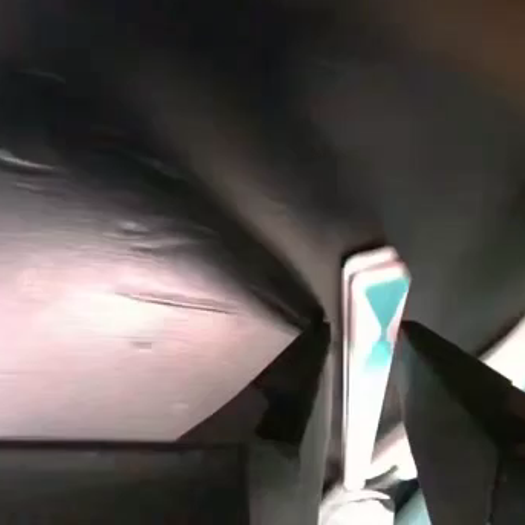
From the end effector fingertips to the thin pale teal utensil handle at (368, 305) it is 12mm.
